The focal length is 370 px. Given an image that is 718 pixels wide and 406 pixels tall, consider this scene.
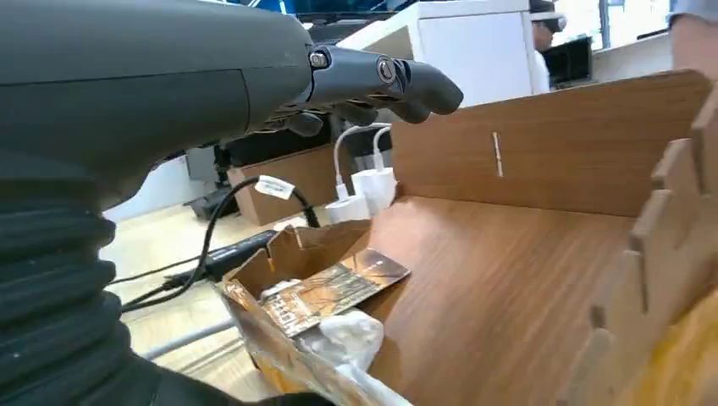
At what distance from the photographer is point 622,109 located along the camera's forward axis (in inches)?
6.05

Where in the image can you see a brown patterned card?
(334, 288)

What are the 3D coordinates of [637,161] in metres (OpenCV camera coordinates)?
(0.119, -0.019, 0.156)

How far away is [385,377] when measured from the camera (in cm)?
16.0

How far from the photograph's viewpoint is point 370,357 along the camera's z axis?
171 millimetres

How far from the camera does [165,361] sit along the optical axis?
0.274 m

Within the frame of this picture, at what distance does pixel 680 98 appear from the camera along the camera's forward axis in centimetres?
13.8

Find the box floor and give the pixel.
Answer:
(524, 279)

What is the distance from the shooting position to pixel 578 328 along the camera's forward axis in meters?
0.136

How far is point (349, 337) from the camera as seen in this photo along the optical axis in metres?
0.175

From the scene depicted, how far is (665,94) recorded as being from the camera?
0.463ft

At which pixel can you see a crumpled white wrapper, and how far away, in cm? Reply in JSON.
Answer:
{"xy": [349, 331], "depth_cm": 17.5}
